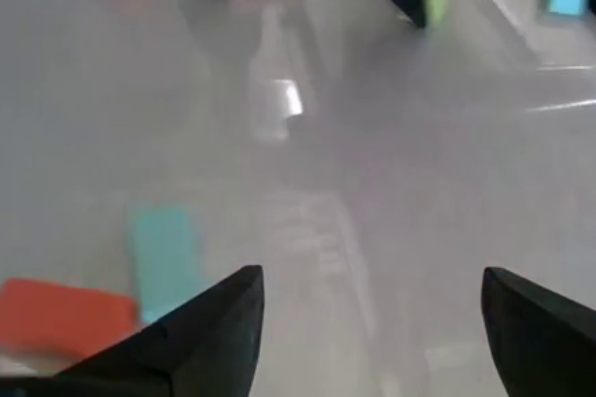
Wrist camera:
What depth would a depth sensor at the camera report for the teal block at (164,261), in mm? -> About 223 mm
What depth would a depth sensor at the camera report for the red block at (52,318), in mm? -> About 202 mm
Up or down in the image to point at the red block at (52,318)? -> Down
